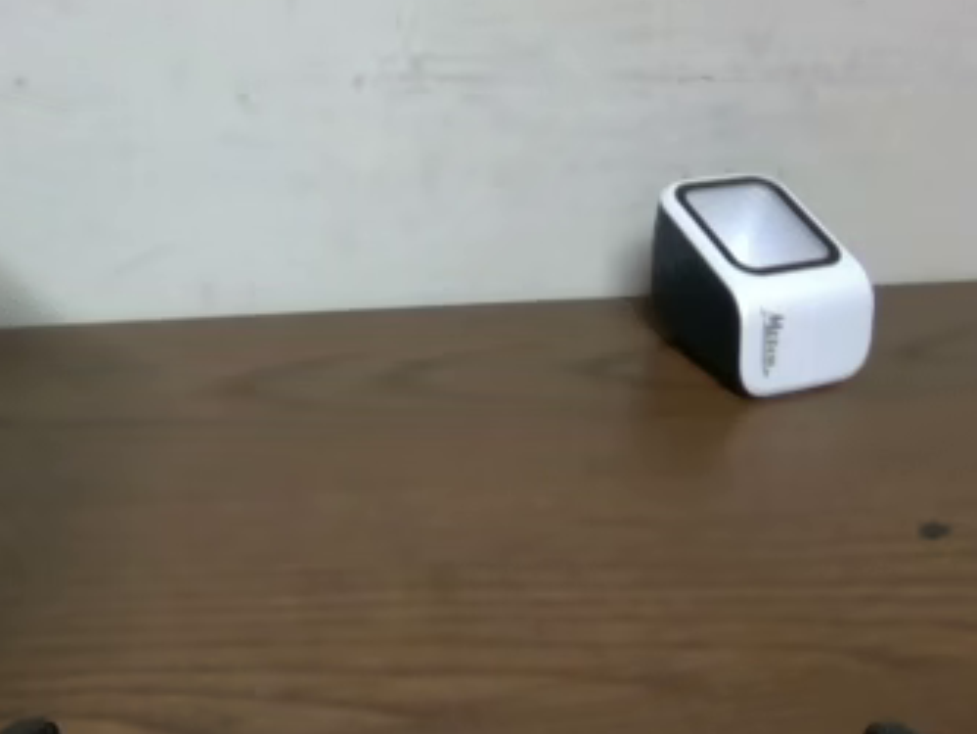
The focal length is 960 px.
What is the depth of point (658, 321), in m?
0.61
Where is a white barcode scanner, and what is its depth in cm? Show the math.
Position in the image: (758, 283)
Opposite edges: (652, 286), (869, 286)
Span in pixels = 869 - 652 = 217 px
Real span ≈ 12.0 cm
Depth = focal length * real span / span in pixels = 960 * 12.0 / 217 = 53.1 cm
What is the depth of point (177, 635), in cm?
35.7
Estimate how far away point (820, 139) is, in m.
0.61
